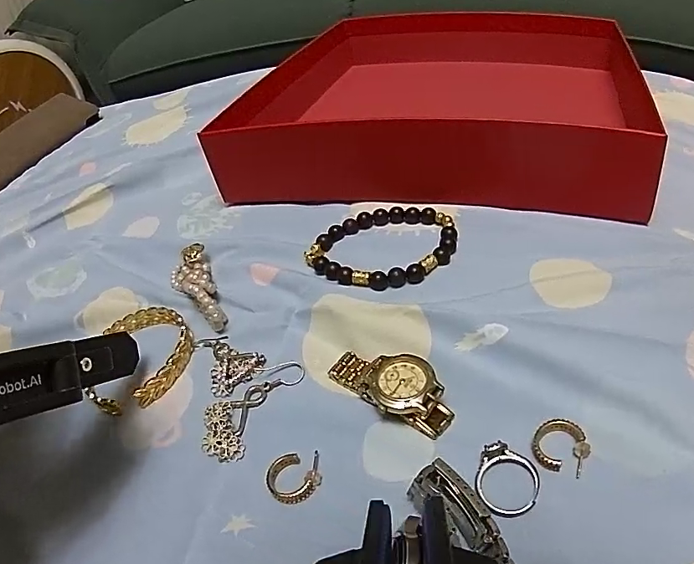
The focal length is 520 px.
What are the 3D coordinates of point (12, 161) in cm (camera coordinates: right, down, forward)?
(-41.8, -16.9, 53.6)

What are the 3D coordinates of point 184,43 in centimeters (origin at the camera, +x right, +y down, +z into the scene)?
(-38.7, -57.2, 108.5)

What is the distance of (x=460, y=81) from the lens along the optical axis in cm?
38.7

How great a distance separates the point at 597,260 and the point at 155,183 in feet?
0.999

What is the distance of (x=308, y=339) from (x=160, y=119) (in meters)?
0.357

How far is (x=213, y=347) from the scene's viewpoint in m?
0.217

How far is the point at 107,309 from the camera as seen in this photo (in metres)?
0.259

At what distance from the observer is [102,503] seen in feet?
0.558

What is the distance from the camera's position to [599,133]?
0.656 feet

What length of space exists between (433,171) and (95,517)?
0.214 meters

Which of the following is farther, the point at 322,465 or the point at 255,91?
the point at 255,91

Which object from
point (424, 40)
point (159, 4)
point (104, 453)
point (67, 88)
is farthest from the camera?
point (159, 4)

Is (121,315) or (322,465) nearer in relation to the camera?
(322,465)

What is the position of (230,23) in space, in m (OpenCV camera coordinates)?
(-0.269, -0.587, 1.037)

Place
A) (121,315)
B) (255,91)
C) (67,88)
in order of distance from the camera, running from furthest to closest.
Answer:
(67,88), (255,91), (121,315)

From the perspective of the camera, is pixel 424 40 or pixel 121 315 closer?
pixel 121 315

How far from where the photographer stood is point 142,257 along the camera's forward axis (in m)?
0.290

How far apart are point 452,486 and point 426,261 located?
0.354 feet

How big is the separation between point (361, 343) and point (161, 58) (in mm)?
1181

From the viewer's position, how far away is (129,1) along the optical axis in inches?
48.38

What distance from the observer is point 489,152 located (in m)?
0.228

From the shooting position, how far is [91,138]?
0.521 m

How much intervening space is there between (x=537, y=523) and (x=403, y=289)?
0.115m
